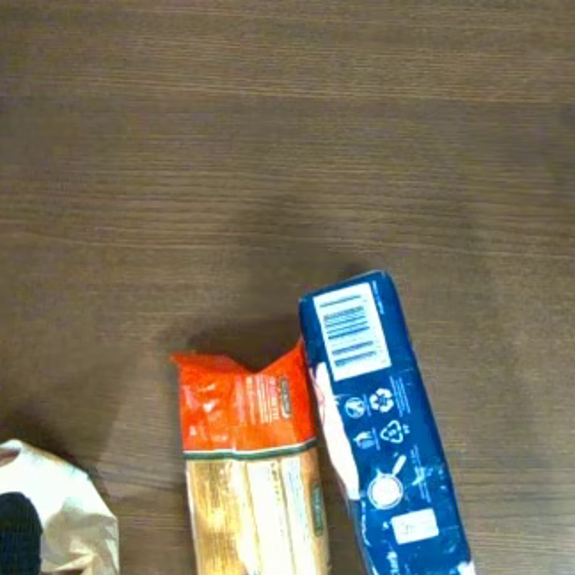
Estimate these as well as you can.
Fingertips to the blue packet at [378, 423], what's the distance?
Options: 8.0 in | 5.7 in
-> 8.0 in
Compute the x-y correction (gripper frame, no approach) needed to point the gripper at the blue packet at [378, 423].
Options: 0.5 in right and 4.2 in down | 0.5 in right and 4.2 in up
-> 0.5 in right and 4.2 in down
